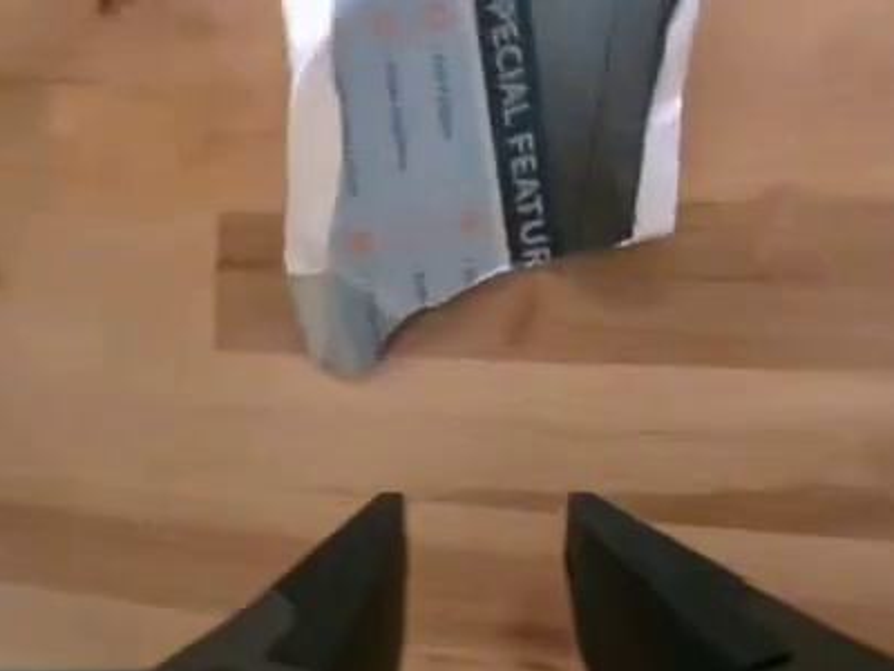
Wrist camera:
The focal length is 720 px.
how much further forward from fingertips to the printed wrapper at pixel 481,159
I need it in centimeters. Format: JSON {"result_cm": 12.2}
